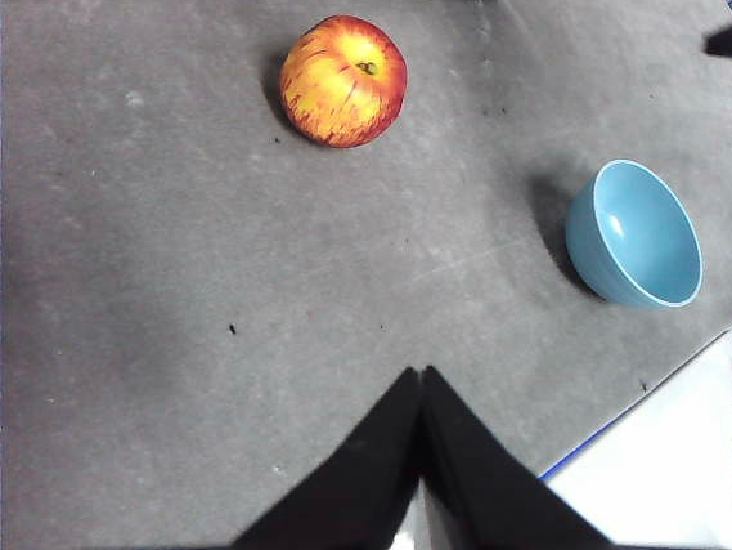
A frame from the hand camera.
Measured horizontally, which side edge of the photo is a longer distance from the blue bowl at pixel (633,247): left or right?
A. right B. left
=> B.
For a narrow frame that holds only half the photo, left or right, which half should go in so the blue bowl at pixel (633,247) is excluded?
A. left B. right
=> A.
